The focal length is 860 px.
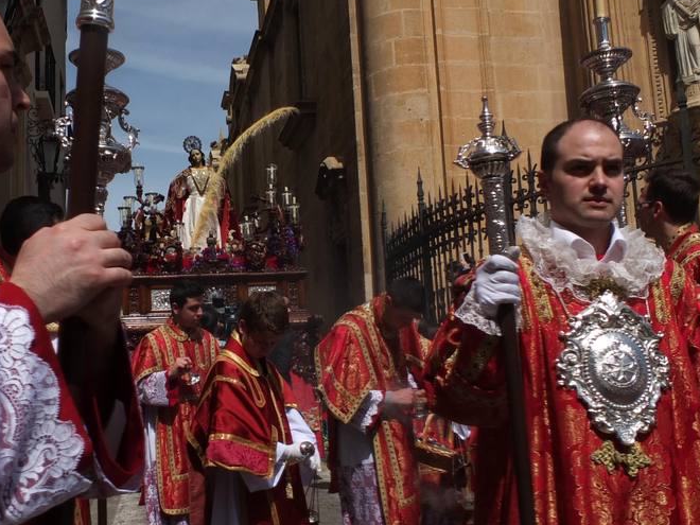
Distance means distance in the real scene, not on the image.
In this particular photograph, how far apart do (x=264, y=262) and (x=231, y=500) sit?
9.44m

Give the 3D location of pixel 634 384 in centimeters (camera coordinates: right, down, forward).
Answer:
(84, 37, 266)

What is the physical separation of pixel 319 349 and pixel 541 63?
33.0 feet

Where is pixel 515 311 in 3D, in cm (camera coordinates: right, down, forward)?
(48, 14, 257)

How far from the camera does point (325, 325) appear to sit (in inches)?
677

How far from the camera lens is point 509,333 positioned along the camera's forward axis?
250cm

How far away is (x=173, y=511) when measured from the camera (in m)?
6.84

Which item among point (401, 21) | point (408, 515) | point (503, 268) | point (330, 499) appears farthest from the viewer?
point (401, 21)

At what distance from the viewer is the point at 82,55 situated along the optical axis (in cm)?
153

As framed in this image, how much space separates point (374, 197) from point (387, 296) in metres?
8.47

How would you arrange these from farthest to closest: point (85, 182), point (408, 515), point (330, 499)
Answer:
point (330, 499) > point (408, 515) > point (85, 182)

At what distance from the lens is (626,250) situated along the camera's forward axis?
292cm

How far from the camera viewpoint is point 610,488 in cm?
258

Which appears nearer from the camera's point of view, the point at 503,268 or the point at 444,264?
the point at 503,268

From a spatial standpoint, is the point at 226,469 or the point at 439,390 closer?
the point at 439,390

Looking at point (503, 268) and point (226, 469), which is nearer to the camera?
point (503, 268)

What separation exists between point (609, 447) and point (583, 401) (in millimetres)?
149

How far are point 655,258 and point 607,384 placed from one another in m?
0.51

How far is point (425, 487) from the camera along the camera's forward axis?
654 centimetres

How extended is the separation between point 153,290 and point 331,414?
8.34 metres

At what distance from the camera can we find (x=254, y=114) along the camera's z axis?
33247mm

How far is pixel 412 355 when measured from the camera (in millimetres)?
6239

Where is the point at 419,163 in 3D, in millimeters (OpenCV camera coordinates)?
(1074, -1556, 13870)
